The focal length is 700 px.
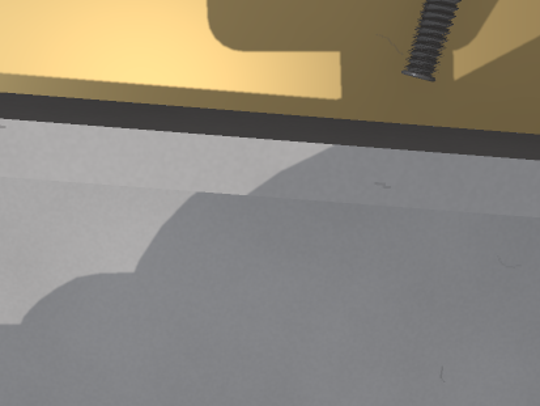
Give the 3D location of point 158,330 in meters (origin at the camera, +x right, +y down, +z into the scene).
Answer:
(-0.020, 0.023, 0.128)

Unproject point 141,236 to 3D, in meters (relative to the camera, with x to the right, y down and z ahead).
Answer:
(-0.023, 0.006, 0.123)

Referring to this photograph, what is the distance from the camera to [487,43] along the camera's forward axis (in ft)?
0.400

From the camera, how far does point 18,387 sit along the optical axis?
0.129 meters

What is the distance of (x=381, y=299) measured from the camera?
0.421 ft

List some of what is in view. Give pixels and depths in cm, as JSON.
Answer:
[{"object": "tray", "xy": [225, 305], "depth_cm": 12.7}]

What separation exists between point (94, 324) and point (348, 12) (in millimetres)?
71

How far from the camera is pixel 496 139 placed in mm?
112

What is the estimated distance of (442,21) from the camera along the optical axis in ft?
0.371

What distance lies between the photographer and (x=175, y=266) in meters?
0.125

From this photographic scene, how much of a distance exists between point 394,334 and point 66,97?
73 millimetres

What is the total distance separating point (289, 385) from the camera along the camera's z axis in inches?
5.17

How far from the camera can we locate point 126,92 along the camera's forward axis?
0.395ft
